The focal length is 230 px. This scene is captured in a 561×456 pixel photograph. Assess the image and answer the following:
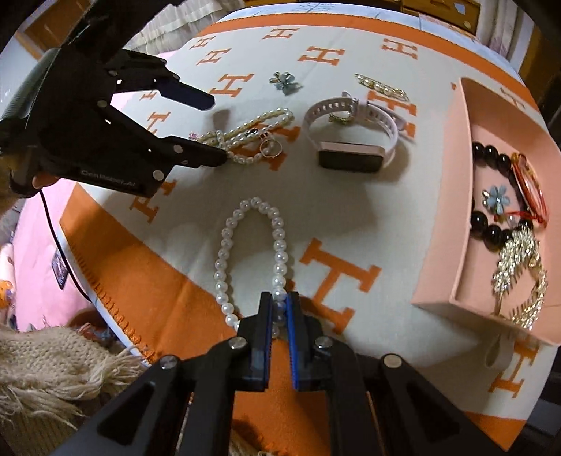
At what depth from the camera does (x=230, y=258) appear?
14.5 cm

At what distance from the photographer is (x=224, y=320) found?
13.2 centimetres

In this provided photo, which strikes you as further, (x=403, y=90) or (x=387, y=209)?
(x=403, y=90)

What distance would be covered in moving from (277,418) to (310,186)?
0.507 ft

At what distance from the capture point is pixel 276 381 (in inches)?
4.42

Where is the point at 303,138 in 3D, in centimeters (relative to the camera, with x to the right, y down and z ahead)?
(1.8, -6.9, 16.2)

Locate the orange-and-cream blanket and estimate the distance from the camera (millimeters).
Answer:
[351,207], 137 millimeters

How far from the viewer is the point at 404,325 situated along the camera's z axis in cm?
10.7

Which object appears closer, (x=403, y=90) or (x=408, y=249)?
(x=408, y=249)

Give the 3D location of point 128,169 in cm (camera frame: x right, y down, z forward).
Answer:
(-8.3, -3.3, 10.0)

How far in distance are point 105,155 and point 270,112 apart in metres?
0.136

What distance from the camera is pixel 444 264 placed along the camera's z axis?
83 mm

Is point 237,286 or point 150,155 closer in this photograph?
point 150,155

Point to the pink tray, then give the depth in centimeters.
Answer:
(446, 222), 9.9 centimeters

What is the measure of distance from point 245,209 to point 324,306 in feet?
0.268

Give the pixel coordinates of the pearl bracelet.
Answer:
[254,252]

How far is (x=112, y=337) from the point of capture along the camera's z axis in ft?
0.485

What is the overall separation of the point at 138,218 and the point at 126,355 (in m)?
0.125

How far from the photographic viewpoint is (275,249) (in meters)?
0.138

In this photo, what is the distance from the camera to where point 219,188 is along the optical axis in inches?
6.50
